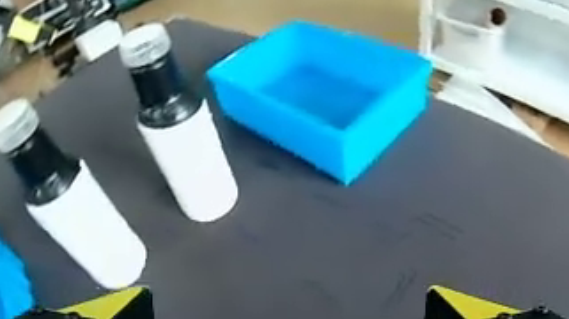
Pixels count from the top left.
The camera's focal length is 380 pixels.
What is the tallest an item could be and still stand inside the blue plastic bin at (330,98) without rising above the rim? 6.9 cm
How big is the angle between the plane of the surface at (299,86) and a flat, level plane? 3 degrees
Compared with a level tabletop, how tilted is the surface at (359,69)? 83 degrees
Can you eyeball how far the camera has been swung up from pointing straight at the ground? 47 degrees
